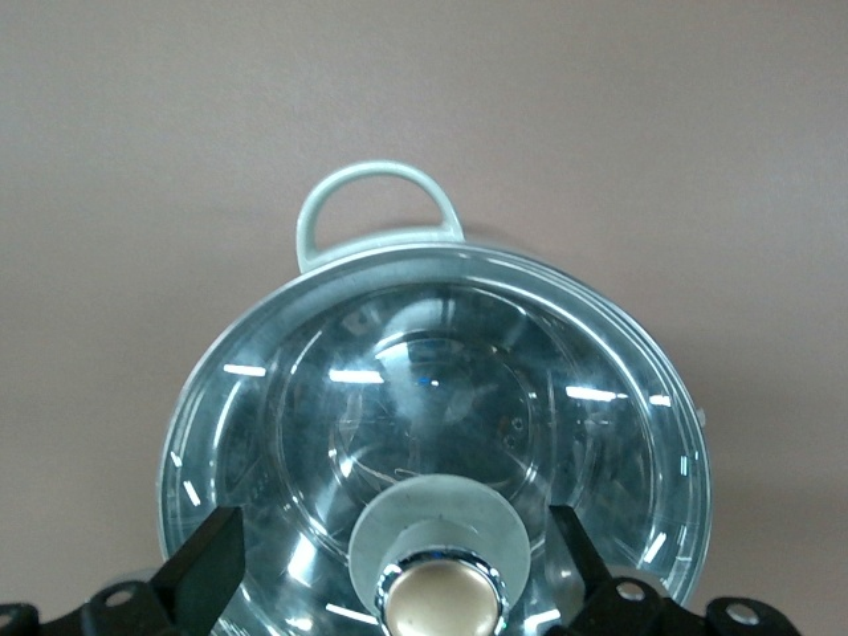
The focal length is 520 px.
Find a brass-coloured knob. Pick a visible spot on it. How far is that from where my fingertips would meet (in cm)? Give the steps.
Where the fingertips would meet: pixel (395, 517), depth ~ 16.4 cm
Brass-coloured knob: pixel (440, 600), depth ~ 16.6 cm
Forward = object depth - fingertip depth = 16.6 - 16.4 = 0.2 cm
Right of the fingertips ~ 1.4 cm
Down from the fingertips ~ 2.8 cm
Straight-line distance = sqrt(forward**2 + right**2 + down**2) = sqrt(0.2**2 + 1.4**2 + 2.8**2) = 3.1 cm
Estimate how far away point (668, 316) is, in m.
0.347
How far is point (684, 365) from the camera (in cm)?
35.3
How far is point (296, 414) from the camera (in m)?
0.266
